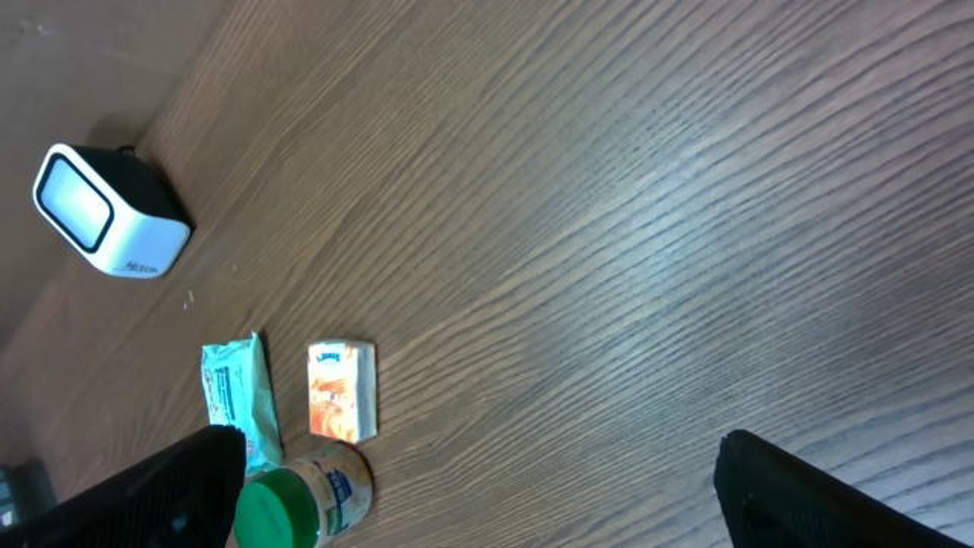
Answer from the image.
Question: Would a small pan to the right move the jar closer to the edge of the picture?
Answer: Yes.

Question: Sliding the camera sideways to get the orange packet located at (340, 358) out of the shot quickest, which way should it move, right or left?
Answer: Right.

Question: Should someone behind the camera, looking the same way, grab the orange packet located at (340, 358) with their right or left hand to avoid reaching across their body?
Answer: Left.

